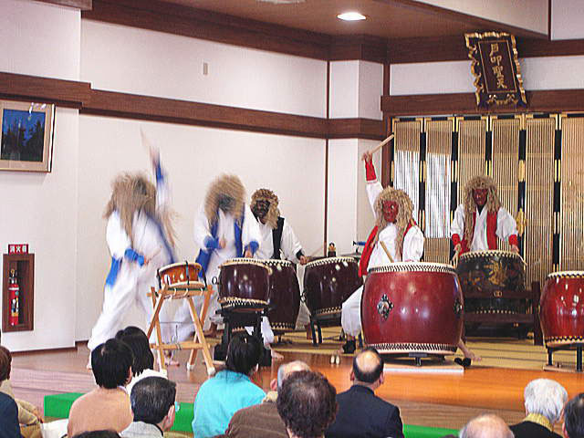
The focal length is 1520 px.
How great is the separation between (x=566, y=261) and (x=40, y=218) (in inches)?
224

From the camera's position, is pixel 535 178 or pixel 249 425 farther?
pixel 535 178

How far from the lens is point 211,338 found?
13467 mm

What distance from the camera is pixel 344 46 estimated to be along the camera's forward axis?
15.9 meters

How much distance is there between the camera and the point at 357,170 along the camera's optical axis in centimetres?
1584

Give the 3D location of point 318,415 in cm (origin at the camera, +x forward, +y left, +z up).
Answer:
(449, -8, -58)

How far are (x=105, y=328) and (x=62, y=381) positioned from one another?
633mm

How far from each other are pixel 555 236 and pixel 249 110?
3.28 m

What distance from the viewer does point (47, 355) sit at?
456 inches

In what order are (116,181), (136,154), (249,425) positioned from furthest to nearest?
(136,154)
(116,181)
(249,425)

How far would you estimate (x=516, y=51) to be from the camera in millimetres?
14798

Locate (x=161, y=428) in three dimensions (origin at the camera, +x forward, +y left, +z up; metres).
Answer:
(5.55, 0.48, -0.77)

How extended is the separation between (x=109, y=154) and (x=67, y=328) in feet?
6.20

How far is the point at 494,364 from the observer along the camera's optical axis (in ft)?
37.4

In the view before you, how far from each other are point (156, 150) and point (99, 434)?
9.64 m

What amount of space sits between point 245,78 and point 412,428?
706 cm

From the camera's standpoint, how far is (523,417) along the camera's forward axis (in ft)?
27.3

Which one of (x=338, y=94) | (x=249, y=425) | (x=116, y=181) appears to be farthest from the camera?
(x=338, y=94)

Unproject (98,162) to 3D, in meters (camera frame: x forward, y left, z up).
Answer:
(13.10, 1.67, 0.48)

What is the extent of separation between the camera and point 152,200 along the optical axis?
431 inches

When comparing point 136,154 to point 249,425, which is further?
point 136,154

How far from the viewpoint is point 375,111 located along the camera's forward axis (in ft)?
52.7

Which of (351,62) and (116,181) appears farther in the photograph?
(351,62)
